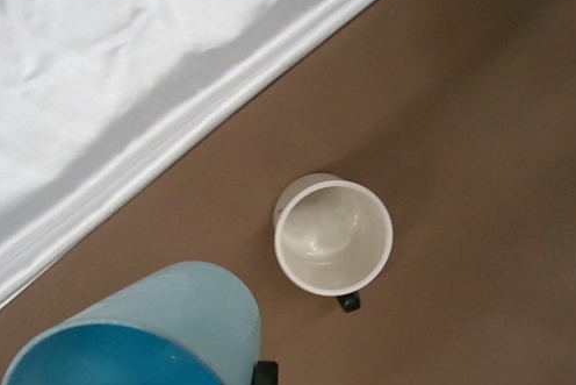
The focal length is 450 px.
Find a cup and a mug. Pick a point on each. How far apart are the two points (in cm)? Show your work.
Cup: at (137, 369), depth ≈ 19.3 cm
Mug: at (332, 236), depth ≈ 44.5 cm
Gap in the image plane ≈ 12.5 cm
Depth gap = 44.5 − 19.3 = 25.2 cm
Total distance = √(gap in the image plane² + depth gap²) = √(12.5² + 25.2²) = 28.1 cm
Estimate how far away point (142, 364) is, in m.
0.196
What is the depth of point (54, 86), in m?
0.392
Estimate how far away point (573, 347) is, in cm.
49.6
